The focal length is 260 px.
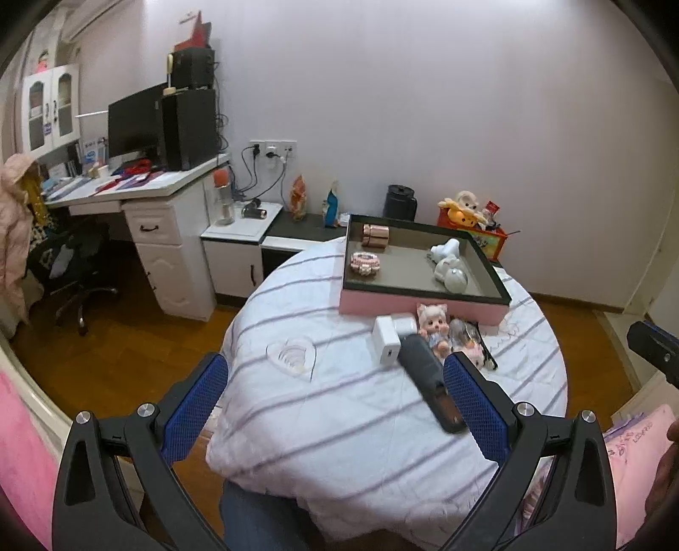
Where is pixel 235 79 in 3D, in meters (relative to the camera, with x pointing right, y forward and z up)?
(-0.488, 0.956, 0.999)

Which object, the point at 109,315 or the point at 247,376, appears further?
the point at 109,315

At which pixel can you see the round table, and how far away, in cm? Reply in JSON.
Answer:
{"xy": [340, 446], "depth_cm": 23.5}

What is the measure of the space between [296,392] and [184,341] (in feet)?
3.670

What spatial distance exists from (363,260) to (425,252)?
0.584ft

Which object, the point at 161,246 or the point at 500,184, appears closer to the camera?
the point at 161,246

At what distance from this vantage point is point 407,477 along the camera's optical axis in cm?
20.6

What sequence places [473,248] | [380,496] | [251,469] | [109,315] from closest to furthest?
[380,496] → [251,469] → [473,248] → [109,315]

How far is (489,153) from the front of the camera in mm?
1053

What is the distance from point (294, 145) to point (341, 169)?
268 millimetres

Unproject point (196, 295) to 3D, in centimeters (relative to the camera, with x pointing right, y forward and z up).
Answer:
(-64.9, 112.8, -7.9)

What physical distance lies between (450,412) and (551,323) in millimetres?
1836

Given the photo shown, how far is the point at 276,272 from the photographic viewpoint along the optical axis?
18.24 inches

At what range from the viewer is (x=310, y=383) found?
29.4 centimetres

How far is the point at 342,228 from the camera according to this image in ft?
4.153

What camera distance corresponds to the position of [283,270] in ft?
1.533

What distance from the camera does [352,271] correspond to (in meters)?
0.463

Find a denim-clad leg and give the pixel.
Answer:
(259, 521)

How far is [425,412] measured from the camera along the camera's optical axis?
0.882 feet
